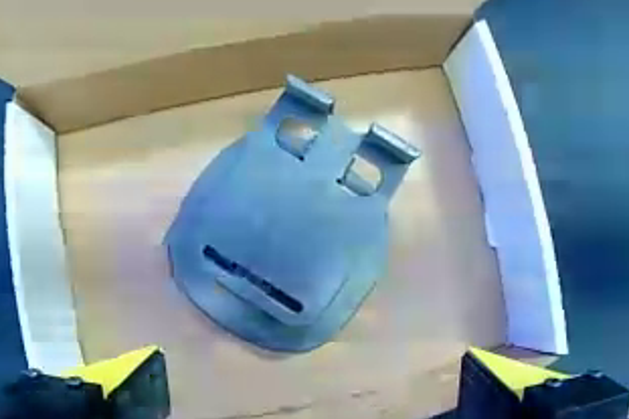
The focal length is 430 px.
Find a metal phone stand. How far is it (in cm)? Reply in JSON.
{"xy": [272, 249], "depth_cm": 15.3}
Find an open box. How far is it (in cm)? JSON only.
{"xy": [514, 203], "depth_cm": 15.4}
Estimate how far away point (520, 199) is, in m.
0.150
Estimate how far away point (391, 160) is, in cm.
16.0
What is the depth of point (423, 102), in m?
0.187
